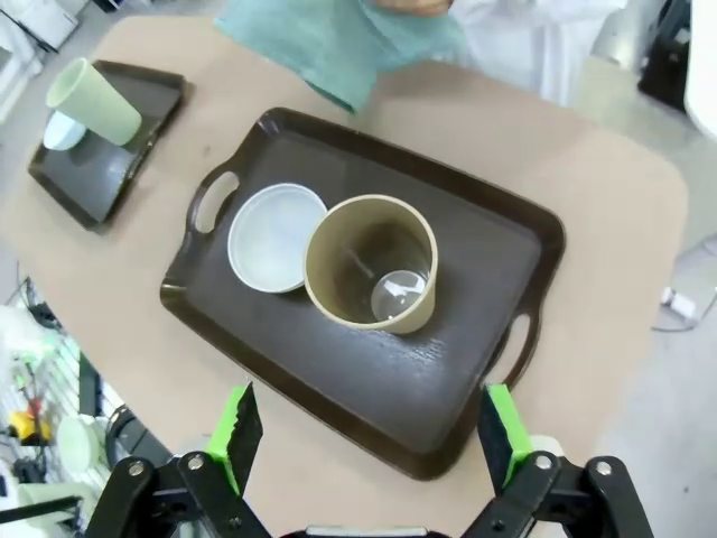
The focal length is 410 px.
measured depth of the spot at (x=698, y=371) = 41.0 inches.
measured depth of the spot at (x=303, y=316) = 16.7 inches.
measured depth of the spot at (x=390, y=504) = 14.4 inches.
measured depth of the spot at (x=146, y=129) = 21.9 inches.
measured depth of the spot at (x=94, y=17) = 96.8 inches.
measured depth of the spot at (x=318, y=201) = 16.2 inches.
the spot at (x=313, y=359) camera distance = 16.3 inches.
